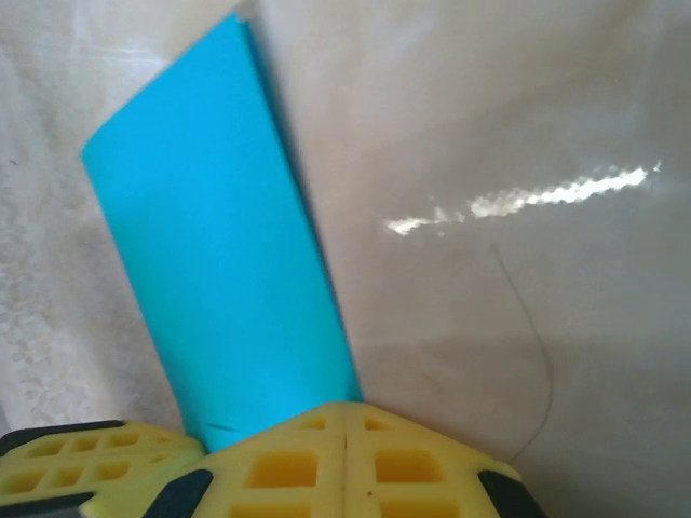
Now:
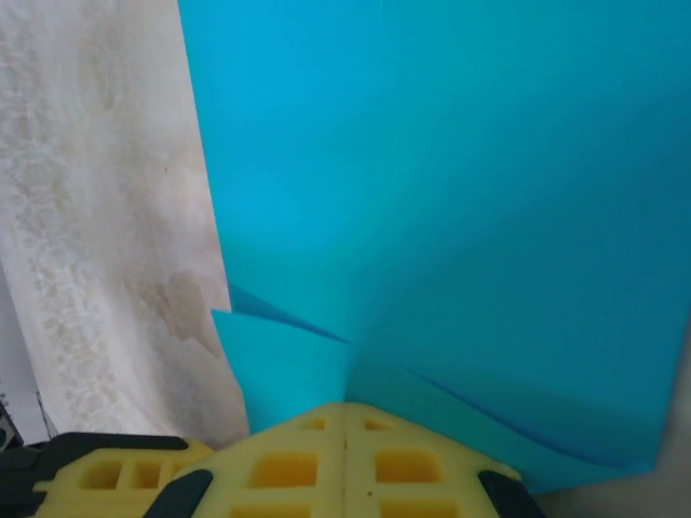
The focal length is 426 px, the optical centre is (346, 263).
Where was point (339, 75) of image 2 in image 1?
[172, 280]
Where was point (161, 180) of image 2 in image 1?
[109, 337]
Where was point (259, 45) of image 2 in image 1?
[137, 264]
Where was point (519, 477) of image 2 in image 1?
on the gripper
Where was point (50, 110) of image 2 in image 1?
[33, 292]
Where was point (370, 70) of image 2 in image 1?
[183, 278]
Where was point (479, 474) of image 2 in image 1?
on the gripper
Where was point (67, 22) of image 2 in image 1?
[38, 238]
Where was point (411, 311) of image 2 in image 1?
[235, 400]
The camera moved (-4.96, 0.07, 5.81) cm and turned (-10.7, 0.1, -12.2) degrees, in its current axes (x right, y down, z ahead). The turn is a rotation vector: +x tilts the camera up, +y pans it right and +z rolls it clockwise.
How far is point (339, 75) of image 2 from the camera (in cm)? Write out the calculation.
Match in image 1: (172, 280)
Lens distortion: small
With the camera's turn undone = (172, 280) rotated by (10.7, -0.1, 12.2) degrees = (177, 162)
Disparity in x = 177 - 339 = -162 px
Pixels from centre = 177 - 346 = -169 px
Depth = (focal length * move right - pixels from centre * move ahead) / disparity = (426 * (-4.96) - (-169) * 5.81) / (-162) = (-2112.96 - (-981.89)) / (-162) = -1131.07 / (-162) = 7.0 cm
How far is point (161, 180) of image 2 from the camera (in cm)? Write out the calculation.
Match in image 1: (109, 337)
Lens distortion: small
With the camera's turn undone = (109, 337) rotated by (10.7, -0.1, 12.2) degrees = (107, 206)
Disparity in x = 107 - 161 = -54 px
Pixels from centre = 107 - 346 = -239 px
Depth = (focal length * move right - pixels from centre * move ahead) / disparity = (426 * (-4.96) - (-239) * 5.81) / (-54) = (-2112.96 - (-1388.59)) / (-54) = -724.37 / (-54) = 13.4 cm
